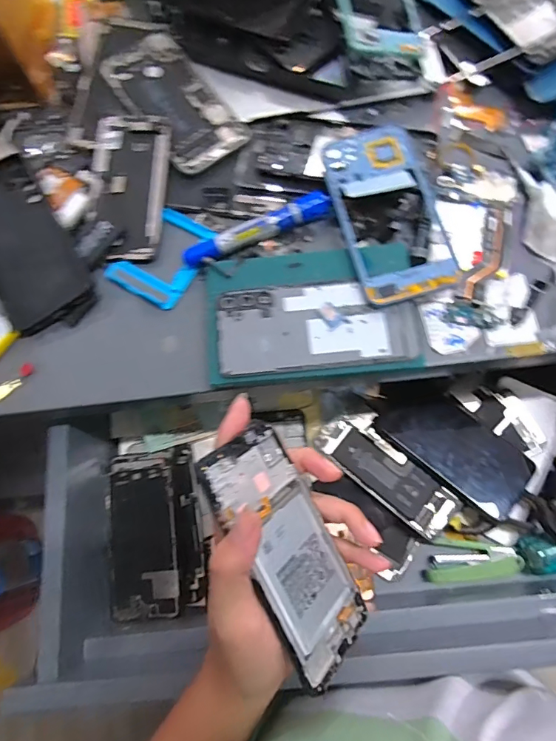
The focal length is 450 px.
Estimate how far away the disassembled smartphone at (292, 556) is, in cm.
28.9
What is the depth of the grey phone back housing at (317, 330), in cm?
35.8
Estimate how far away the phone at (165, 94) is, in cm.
42.7
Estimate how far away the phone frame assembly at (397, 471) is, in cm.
47.1
